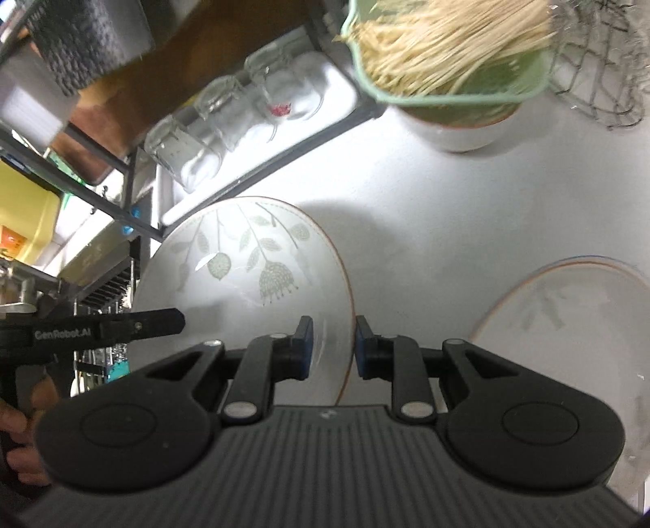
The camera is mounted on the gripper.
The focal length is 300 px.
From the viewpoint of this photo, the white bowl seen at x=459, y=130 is 185 millimeters away.
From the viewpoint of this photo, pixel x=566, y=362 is 143 millimeters away.
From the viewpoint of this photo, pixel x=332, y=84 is 307 millimeters away.
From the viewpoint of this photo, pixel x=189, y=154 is 323 millimeters away.
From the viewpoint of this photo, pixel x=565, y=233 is 187 millimeters away.
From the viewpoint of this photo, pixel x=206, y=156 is 333 millimeters away.
